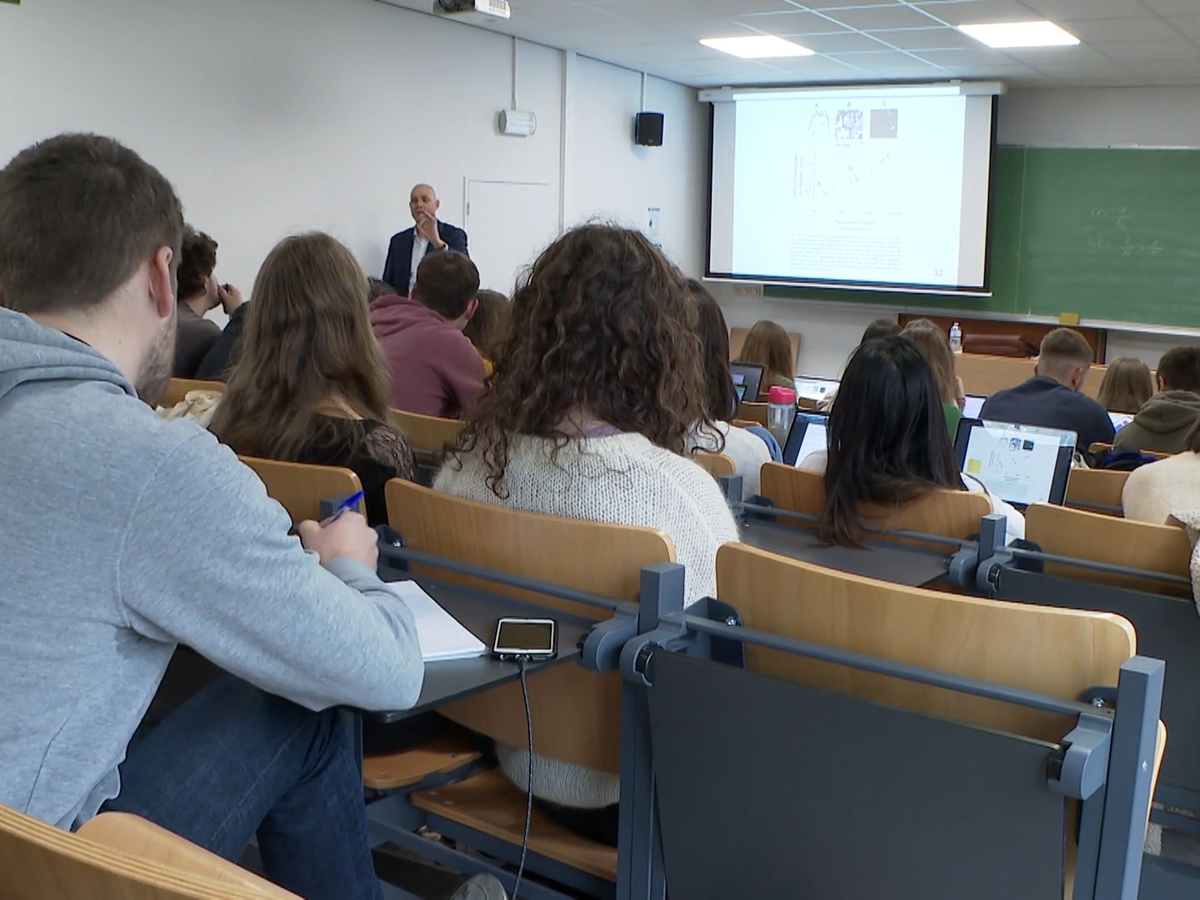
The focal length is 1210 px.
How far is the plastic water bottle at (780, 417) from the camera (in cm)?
419.5
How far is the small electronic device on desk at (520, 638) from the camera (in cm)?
150.4
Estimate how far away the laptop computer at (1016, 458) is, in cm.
330.3
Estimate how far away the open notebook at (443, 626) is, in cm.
156.4
